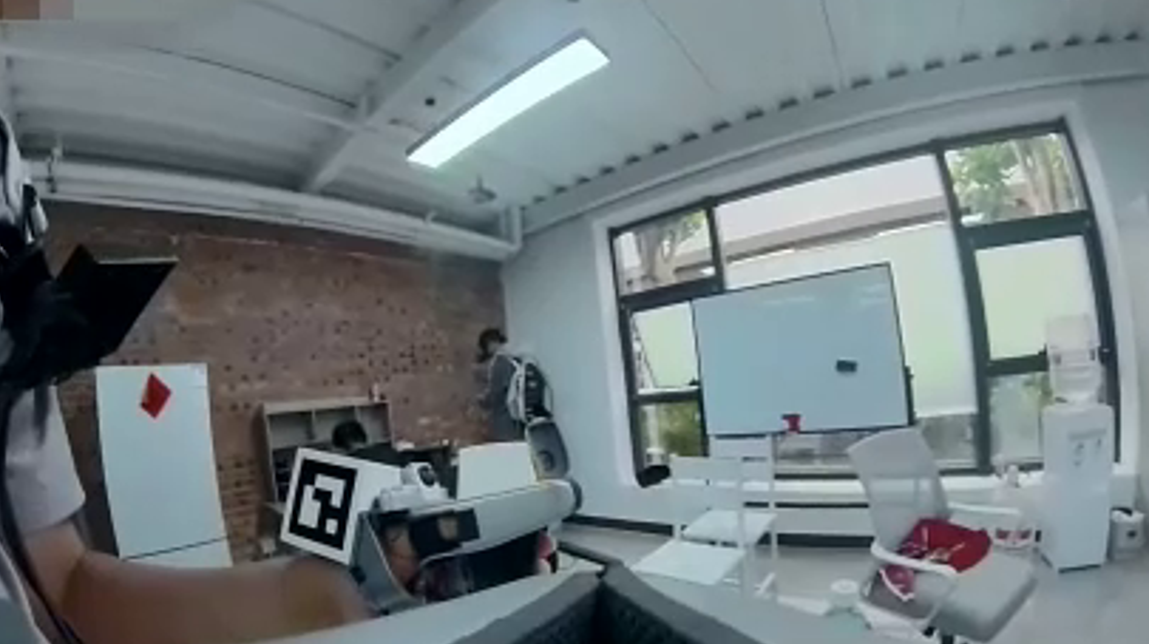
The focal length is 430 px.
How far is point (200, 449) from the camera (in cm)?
155.1
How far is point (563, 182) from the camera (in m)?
3.384
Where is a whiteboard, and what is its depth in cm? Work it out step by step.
Pixel: (812, 347)
Edge pixels: (701, 368), (901, 343)
Size in the image = √((901 - 701)² + (368 - 343)²) = 202 px
Actual size ≈ 114.6 cm
Distance = focal length × actual size / size in the image = 430 × 114.6 / 202 = 244.0 cm
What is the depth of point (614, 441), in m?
3.525
